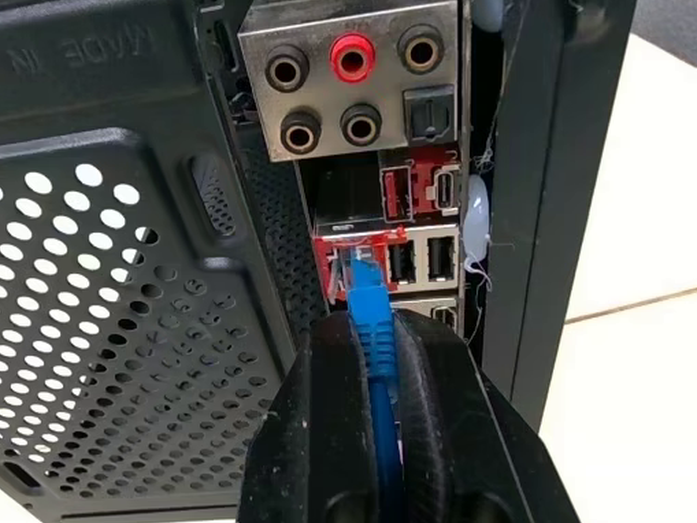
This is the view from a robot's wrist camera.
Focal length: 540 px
shallower of the black computer tower @ (62, 226) and the spot at pixel (464, 314) - the black computer tower @ (62, 226)
pixel of the port - (336, 264)
distance from camera to the spot at pixel (173, 126) - 9.7 centimeters
